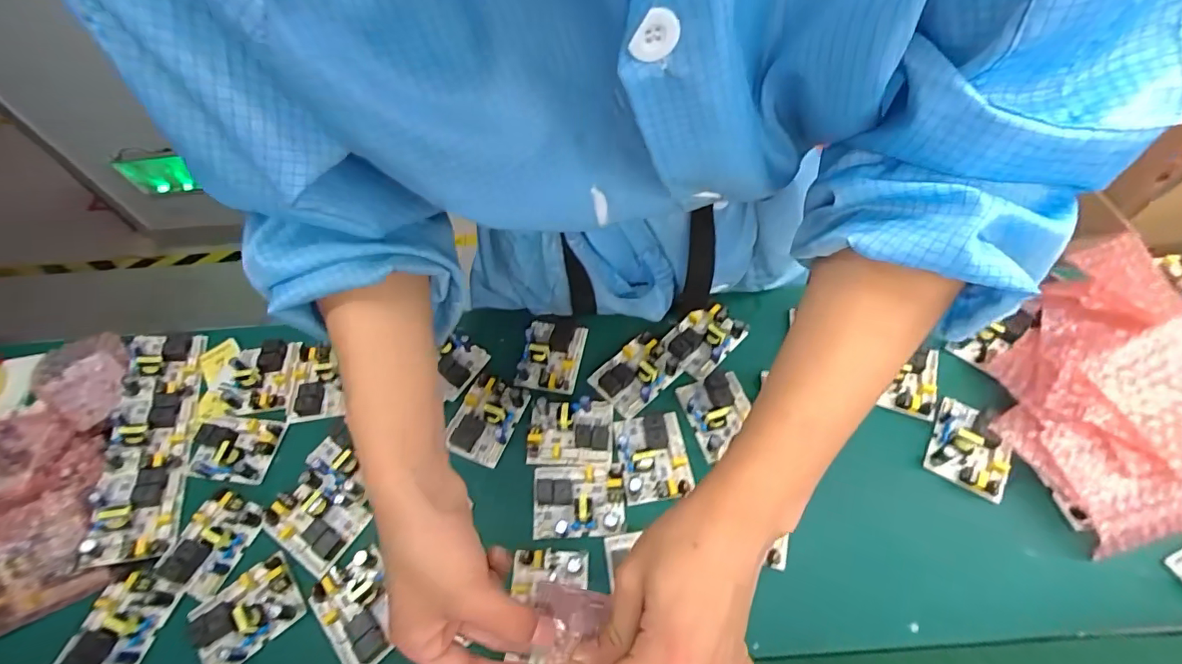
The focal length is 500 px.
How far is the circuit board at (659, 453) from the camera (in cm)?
45.9
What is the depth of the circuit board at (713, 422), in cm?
47.7
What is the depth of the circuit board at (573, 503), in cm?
44.0
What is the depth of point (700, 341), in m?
0.509
